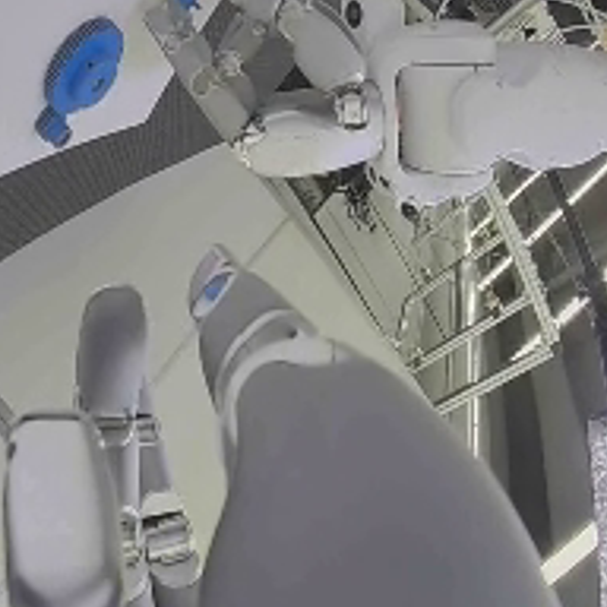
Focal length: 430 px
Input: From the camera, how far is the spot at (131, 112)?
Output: 15.5 in.
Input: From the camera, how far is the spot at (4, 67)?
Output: 7.9 in.
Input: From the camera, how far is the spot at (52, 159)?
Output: 12.8 in.
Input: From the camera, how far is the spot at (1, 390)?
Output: 36.4 in.
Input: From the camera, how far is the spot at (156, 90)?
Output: 15.8 in.
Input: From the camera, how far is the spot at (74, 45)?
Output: 9.2 in.
